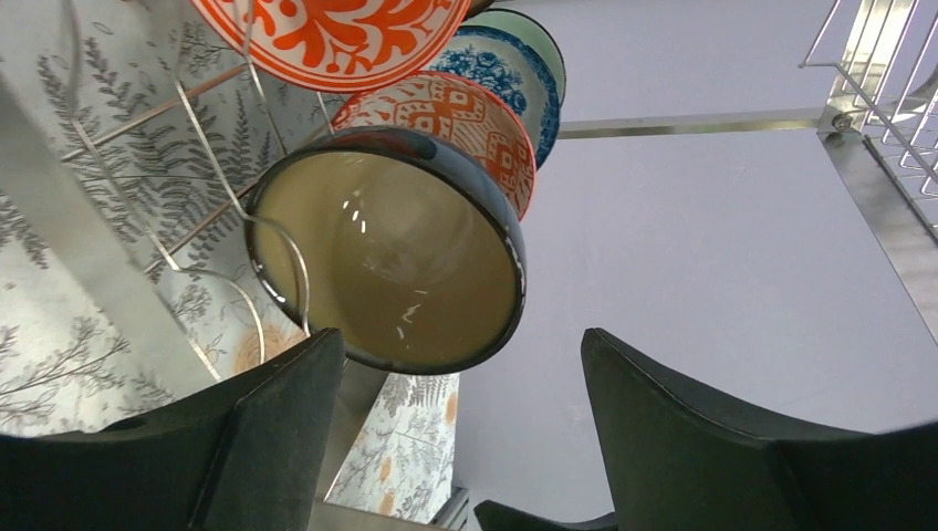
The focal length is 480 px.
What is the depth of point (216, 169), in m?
0.231
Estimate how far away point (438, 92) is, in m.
0.270
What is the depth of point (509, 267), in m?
0.186
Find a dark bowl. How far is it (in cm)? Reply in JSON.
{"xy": [470, 318], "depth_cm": 21.6}
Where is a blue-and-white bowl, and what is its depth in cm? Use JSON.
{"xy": [487, 55], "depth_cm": 32.9}
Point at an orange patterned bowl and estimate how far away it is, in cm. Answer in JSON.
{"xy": [438, 104], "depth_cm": 27.9}
